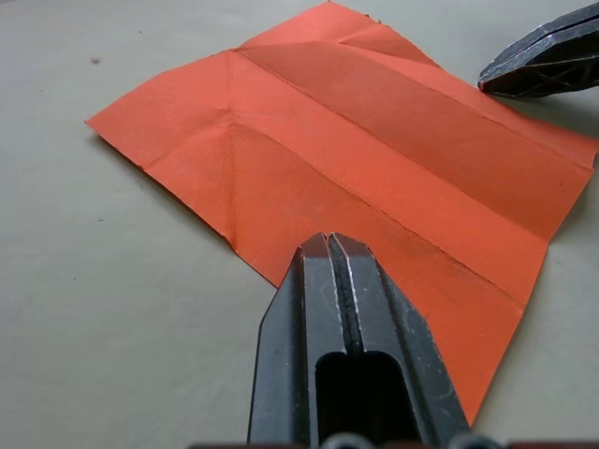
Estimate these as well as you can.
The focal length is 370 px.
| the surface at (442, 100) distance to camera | 147 mm. |
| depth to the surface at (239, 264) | 100 mm. |
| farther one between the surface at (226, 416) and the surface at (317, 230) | The surface at (317, 230). |
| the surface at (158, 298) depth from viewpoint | 97 mm. |
